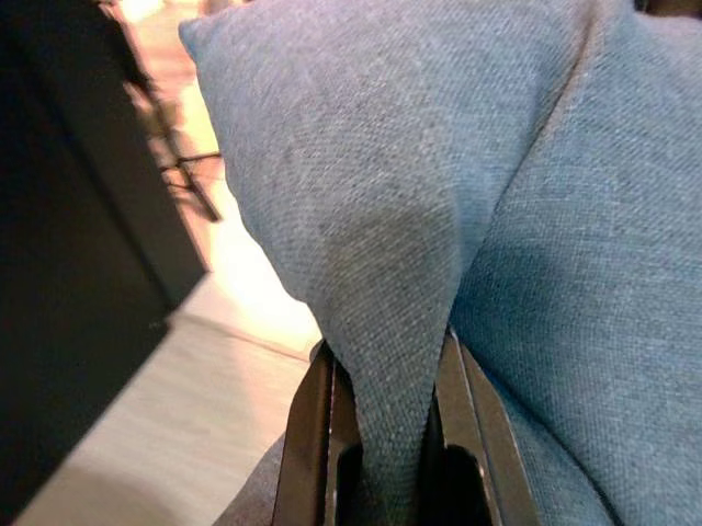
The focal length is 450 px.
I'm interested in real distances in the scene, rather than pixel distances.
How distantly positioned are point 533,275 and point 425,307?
3.7 centimetres

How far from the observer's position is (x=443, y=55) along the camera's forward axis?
0.087 meters

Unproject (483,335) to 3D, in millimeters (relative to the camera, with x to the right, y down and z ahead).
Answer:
(28, 16, 97)

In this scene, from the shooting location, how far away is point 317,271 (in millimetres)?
80

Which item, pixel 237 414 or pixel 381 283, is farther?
pixel 237 414

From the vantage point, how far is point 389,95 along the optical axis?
84 millimetres

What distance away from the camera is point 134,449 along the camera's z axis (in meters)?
0.818

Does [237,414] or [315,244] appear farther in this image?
[237,414]

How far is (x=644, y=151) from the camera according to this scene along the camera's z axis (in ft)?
0.331

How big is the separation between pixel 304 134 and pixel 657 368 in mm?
87

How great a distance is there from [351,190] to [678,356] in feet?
0.249

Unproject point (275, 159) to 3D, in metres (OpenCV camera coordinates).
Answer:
(-0.017, -0.022, 0.098)

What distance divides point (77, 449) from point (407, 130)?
98.5cm

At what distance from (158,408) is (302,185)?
89.5 centimetres

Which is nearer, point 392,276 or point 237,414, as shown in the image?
point 392,276

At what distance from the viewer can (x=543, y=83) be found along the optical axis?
0.095 meters

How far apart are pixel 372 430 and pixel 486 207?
46 mm

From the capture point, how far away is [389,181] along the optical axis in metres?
0.077

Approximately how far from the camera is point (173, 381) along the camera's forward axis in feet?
2.868

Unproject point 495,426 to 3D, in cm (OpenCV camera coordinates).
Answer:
(2.1, 2.5, 6.7)

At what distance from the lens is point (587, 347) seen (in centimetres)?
9.2
